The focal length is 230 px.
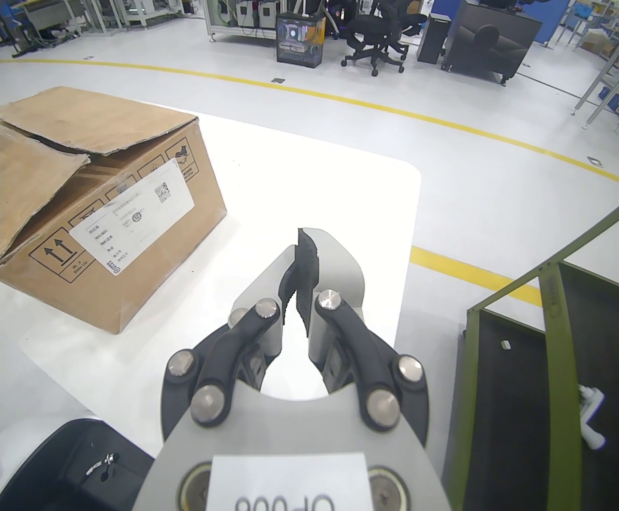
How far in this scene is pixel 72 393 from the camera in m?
0.25

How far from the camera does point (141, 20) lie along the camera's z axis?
332.7 cm

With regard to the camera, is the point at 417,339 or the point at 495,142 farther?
the point at 495,142

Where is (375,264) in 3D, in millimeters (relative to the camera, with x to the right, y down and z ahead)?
(116, 24, 352)

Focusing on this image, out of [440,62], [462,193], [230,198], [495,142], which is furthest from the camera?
[440,62]

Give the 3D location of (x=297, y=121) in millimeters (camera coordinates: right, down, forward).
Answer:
(-19, -1001, 1804)

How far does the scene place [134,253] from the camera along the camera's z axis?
27.0 centimetres

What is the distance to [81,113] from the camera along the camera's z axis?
0.920 ft

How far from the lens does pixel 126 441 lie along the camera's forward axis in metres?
0.51

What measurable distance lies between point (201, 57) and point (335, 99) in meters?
1.78

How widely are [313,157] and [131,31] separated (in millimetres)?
5072

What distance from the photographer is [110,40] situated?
10.044ft

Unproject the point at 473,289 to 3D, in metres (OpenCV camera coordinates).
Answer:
(0.797, 0.185, 1.022)

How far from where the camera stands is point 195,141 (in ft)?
0.94

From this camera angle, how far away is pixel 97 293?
24.6 cm

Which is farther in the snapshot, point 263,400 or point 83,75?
point 83,75

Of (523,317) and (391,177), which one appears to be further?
(523,317)

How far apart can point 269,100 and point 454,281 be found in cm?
199.7

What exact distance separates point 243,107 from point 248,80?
1.863ft

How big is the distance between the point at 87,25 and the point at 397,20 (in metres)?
4.76

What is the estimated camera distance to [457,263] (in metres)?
1.10

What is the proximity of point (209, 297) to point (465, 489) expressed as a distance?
83.3 cm

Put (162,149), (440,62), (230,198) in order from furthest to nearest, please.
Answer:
(440,62) > (230,198) > (162,149)
